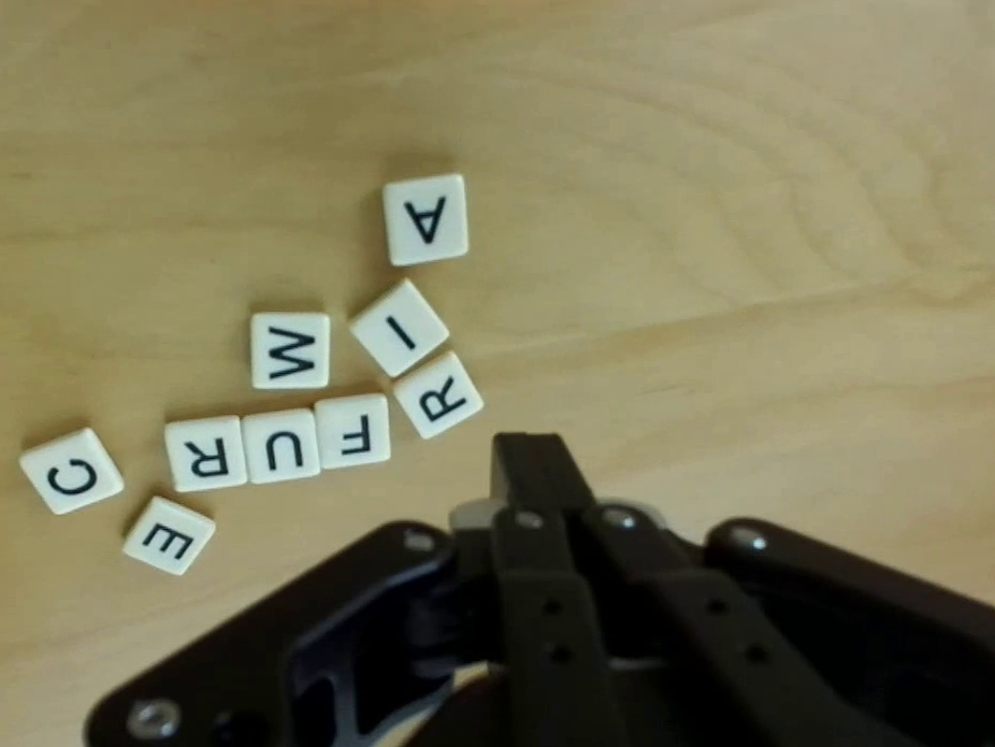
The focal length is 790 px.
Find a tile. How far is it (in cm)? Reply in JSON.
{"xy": [68, 467], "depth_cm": 19.4}
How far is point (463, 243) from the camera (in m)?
0.185
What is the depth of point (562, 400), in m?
0.215
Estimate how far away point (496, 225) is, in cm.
18.9
